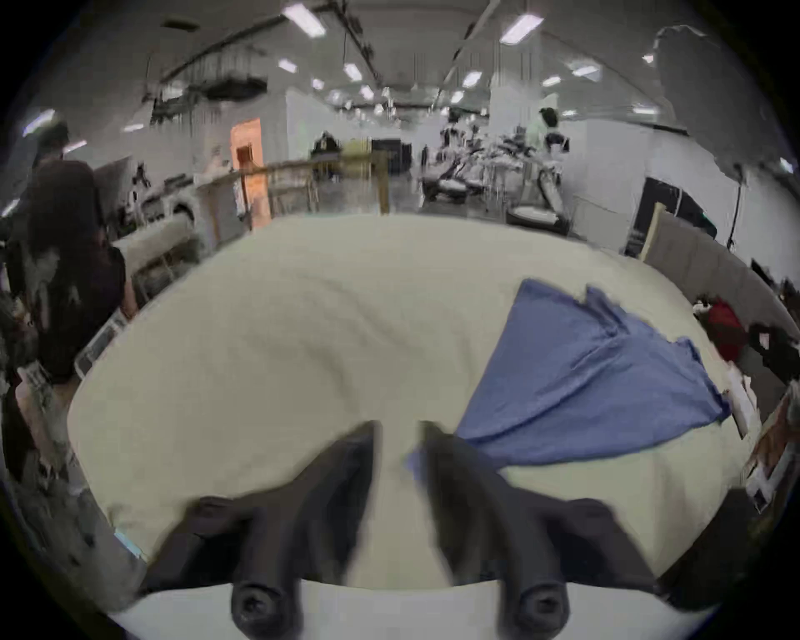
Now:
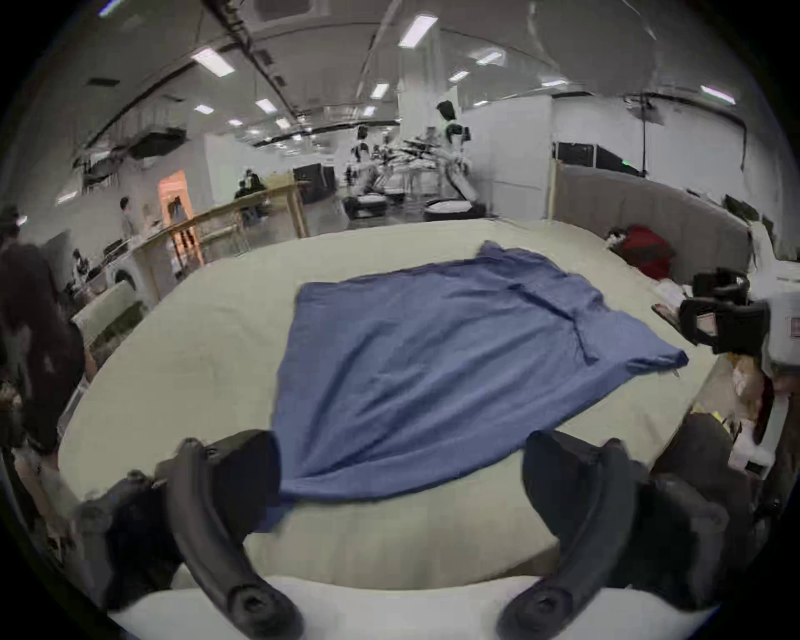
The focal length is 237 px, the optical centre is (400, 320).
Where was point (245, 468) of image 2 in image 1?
on the gripper
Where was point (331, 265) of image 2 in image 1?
[471, 255]
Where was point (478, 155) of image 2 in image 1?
[568, 168]
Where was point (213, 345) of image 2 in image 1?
[339, 327]
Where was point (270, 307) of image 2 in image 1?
[415, 290]
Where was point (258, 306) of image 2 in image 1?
[395, 284]
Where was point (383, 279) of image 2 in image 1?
[549, 294]
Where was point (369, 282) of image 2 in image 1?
[536, 293]
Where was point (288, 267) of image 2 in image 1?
[412, 242]
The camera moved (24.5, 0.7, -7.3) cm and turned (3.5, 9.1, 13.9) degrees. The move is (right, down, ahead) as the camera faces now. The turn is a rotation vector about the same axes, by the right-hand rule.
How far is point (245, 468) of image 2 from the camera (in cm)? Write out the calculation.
Match in image 1: it moves with the camera, so can't triangulate
Depth ≈ 6.4 cm
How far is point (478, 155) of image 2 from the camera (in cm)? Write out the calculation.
Match in image 1: (568, 168)
Lens distortion: too large to triangulate
Depth ≈ 291.4 cm
